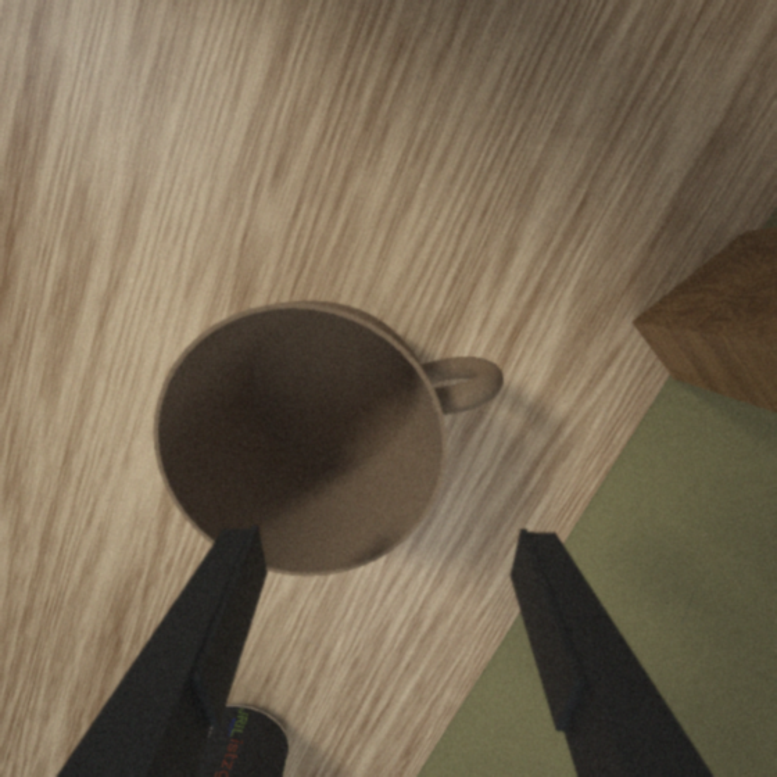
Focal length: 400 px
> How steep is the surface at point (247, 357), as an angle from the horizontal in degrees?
81°
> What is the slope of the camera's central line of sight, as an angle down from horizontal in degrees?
75°
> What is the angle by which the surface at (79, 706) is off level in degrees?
0°
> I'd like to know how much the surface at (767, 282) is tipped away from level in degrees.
90°
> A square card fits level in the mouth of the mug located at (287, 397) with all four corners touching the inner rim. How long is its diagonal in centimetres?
9.1 cm
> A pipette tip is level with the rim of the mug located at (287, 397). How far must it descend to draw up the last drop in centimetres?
7.4 cm
